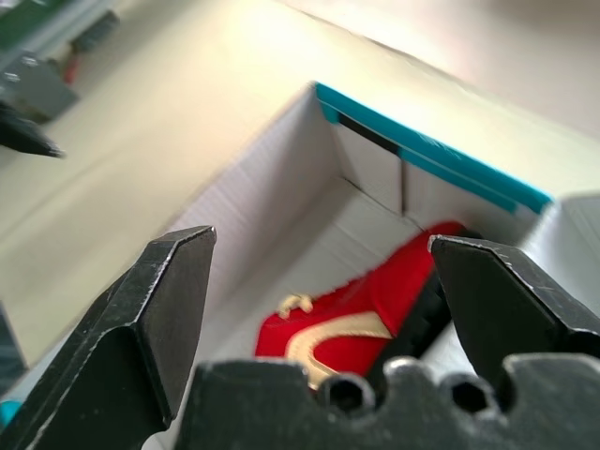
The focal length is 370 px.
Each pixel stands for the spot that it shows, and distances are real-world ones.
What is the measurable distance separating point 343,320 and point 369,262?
0.140 ft

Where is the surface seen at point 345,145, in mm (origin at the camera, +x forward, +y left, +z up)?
(227, -30, 49)

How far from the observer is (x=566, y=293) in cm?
6.5

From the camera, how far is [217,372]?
0.160 ft

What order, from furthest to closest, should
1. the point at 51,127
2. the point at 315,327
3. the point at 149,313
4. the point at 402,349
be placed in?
the point at 51,127, the point at 315,327, the point at 402,349, the point at 149,313

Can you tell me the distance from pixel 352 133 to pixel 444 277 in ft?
0.43

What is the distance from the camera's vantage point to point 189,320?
78mm

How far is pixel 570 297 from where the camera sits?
6.4 centimetres

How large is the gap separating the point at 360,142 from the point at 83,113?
31.9 centimetres

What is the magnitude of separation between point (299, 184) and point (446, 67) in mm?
142

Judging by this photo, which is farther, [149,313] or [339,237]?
[339,237]

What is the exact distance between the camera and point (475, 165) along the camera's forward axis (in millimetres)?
149

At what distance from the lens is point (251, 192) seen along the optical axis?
22.0cm

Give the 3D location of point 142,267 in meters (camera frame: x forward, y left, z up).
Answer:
(0.069, 0.029, -0.008)

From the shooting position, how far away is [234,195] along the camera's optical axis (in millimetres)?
213

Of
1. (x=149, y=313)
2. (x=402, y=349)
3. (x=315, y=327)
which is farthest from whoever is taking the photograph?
(x=315, y=327)

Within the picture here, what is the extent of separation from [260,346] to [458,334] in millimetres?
140

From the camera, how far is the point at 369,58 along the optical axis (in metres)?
0.30

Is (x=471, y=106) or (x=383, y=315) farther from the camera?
(x=471, y=106)

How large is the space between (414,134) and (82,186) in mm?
300

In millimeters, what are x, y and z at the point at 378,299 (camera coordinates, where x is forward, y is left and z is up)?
(194, -43, -39)

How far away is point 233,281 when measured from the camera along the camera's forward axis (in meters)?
0.24

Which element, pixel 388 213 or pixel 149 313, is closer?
pixel 149 313
